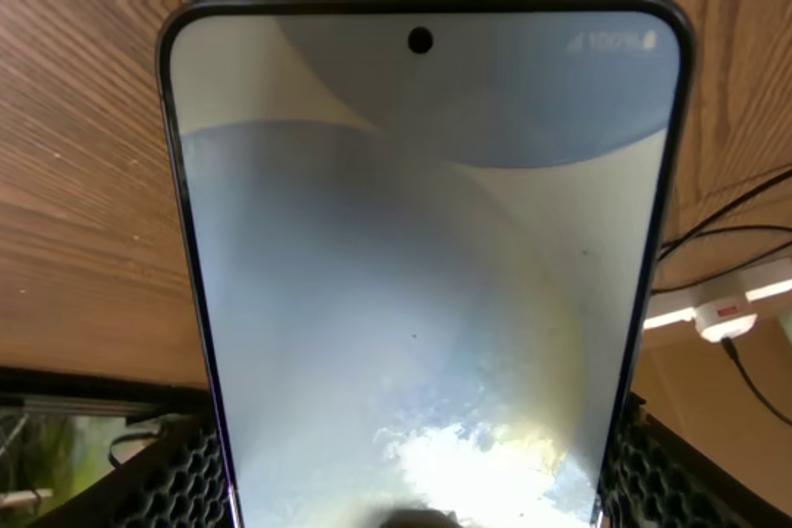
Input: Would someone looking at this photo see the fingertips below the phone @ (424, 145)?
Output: Yes
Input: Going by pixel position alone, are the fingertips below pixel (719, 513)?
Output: No
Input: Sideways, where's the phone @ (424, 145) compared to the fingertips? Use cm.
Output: 0.5 centimeters right
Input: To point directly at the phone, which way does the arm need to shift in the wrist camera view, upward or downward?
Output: Up
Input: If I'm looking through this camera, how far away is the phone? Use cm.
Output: 6.8 centimeters
